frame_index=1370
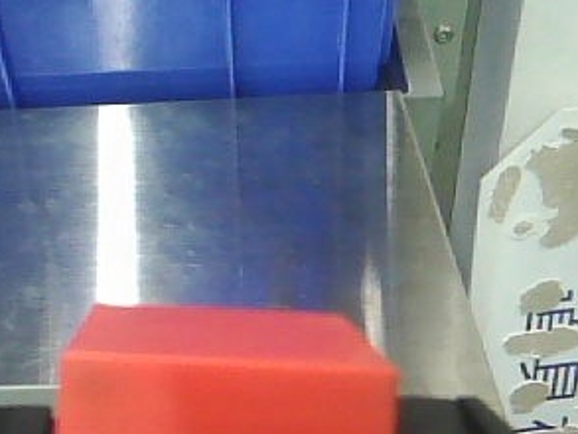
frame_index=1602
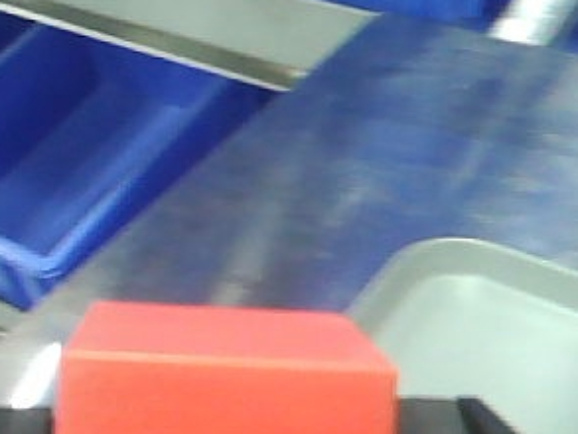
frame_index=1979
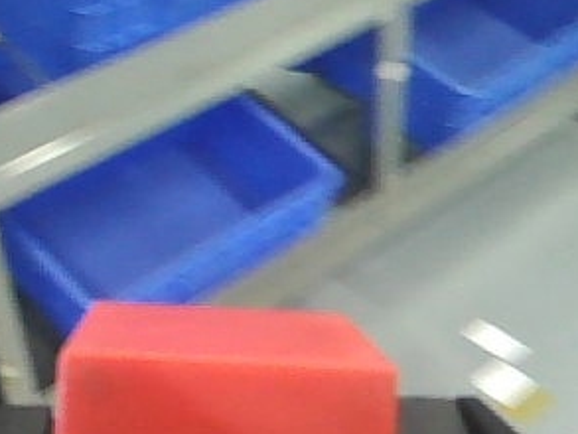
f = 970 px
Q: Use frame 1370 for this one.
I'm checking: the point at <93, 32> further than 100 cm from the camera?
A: No.
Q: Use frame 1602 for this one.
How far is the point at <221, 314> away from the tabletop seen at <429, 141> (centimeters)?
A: 44.3 cm.
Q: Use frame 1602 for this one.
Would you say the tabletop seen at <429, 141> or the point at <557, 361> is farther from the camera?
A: The tabletop seen at <429, 141>.
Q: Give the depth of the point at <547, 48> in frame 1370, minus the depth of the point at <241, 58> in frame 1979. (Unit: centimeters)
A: -30.9 cm.
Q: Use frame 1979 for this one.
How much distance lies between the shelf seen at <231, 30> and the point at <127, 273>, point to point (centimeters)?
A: 42.2 cm.
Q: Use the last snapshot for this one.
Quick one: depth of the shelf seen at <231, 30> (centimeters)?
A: 115.0 cm.
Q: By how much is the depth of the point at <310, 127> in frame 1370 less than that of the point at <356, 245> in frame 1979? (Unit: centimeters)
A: 111.5 cm.
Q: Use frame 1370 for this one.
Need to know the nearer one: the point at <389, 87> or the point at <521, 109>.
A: The point at <389, 87>.
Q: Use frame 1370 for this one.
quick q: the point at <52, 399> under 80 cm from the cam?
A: Yes.
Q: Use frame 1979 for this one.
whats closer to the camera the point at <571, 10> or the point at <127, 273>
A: The point at <127, 273>.
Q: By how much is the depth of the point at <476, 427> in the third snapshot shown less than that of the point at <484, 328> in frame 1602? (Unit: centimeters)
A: 32.2 cm.
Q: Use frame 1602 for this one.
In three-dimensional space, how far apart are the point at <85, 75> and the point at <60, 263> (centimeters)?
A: 49.5 cm.
